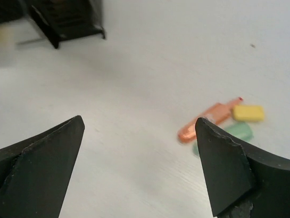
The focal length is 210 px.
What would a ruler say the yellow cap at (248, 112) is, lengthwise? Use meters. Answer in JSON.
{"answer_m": 0.044}
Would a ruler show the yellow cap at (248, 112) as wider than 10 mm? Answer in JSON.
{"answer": true}
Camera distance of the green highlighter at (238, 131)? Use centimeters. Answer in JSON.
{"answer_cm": 29.5}
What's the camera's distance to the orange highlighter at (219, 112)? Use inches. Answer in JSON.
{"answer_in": 12.2}
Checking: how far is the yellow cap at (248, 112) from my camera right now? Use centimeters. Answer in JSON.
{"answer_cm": 30.1}
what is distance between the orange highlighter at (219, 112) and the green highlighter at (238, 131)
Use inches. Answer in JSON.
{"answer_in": 1.5}
